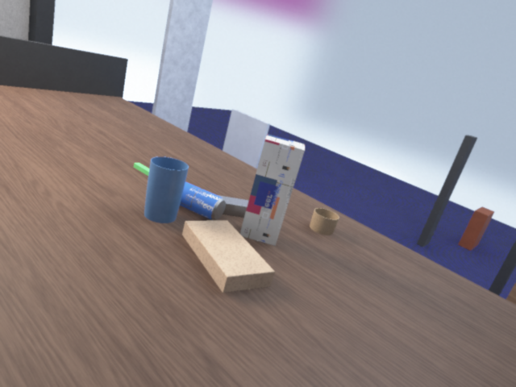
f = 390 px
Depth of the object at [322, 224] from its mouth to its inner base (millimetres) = 41 mm
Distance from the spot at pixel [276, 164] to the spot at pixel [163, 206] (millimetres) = 234 mm
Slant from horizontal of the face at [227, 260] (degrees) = 0 deg
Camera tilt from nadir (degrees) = 70 deg
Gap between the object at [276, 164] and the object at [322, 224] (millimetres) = 118 mm
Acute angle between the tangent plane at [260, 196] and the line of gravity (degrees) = 0 deg
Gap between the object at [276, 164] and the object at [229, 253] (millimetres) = 30 mm
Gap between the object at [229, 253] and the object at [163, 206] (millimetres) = 48 mm
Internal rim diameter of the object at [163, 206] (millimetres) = 71 mm
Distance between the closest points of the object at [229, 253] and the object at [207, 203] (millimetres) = 41 mm
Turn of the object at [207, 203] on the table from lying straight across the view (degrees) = 25 deg
